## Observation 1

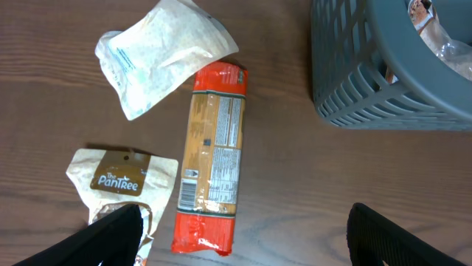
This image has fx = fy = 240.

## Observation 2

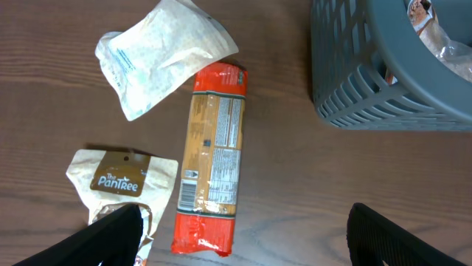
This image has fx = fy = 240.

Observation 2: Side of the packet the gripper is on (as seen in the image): right
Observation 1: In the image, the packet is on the left.
